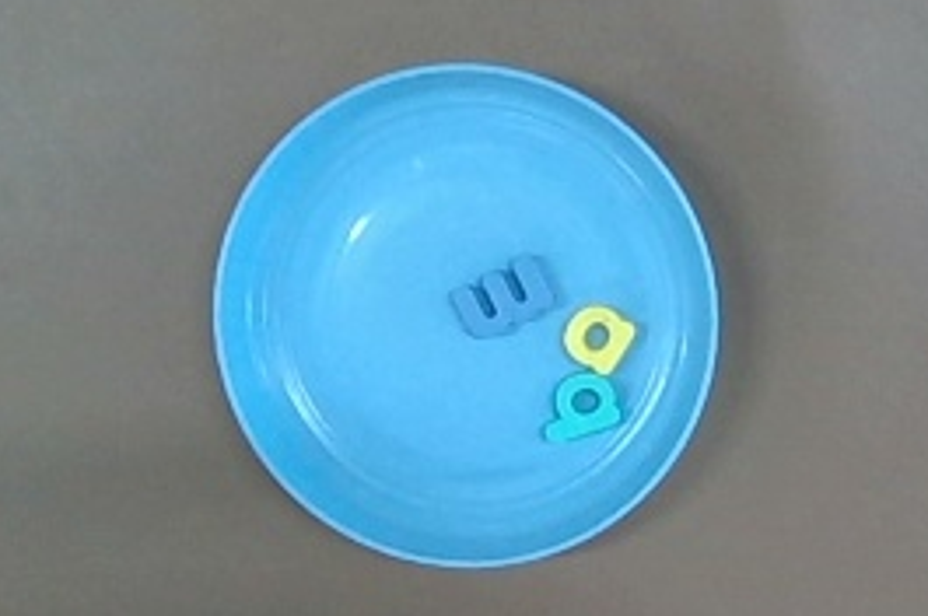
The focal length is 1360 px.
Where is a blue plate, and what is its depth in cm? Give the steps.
Location: (428, 225)
Endpoints: (215, 316), (716, 316)
Size in the image = 716 - 215 = 501 px
Actual size ≈ 19.7 cm
Distance = focal length · actual size / size in the image = 1360 · 19.7 / 501 = 53.5 cm
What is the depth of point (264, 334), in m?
0.54
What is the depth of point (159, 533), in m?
0.57
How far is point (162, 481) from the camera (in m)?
0.57
